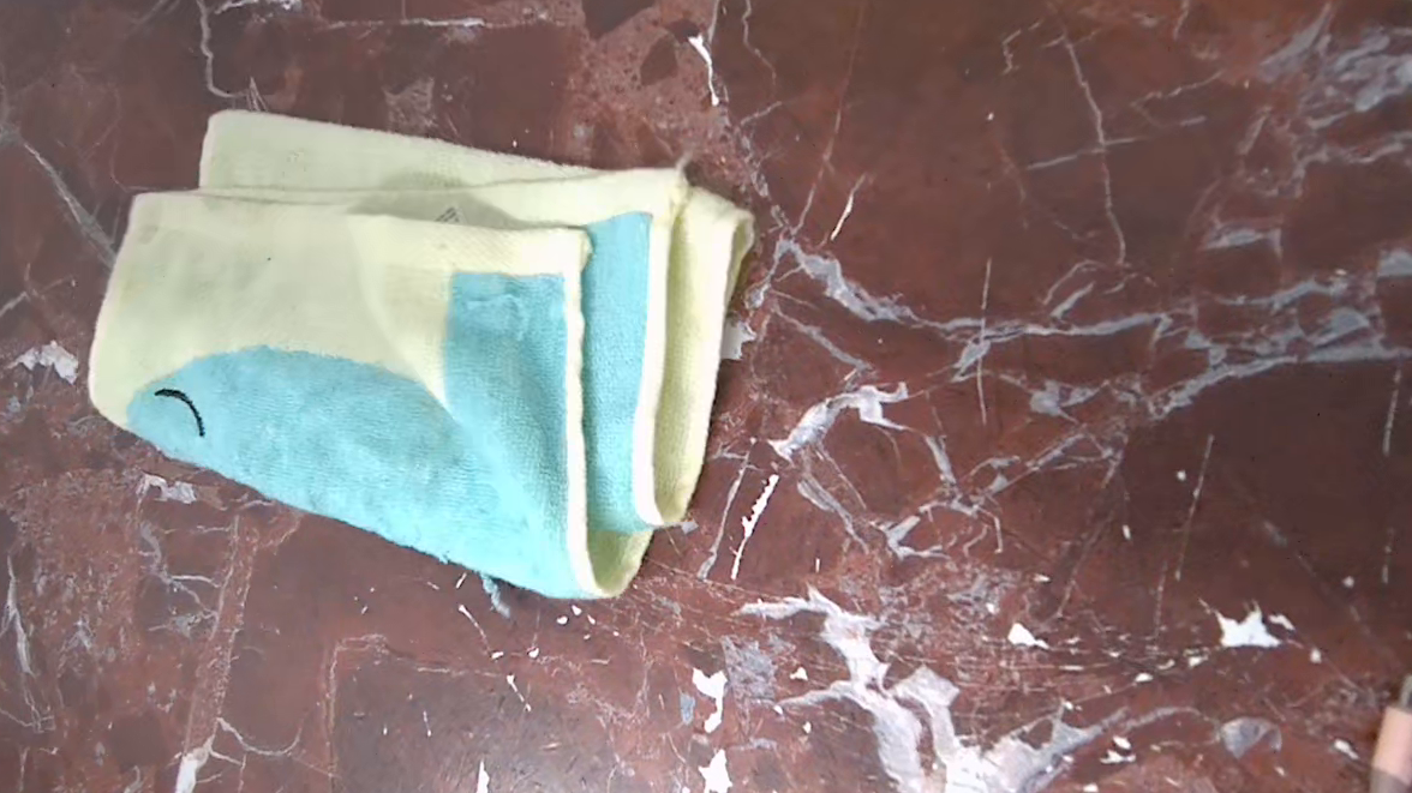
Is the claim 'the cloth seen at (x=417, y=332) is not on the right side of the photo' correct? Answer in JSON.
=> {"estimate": "yes"}
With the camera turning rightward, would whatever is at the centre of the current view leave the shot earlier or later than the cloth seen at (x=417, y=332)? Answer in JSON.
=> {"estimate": "later"}
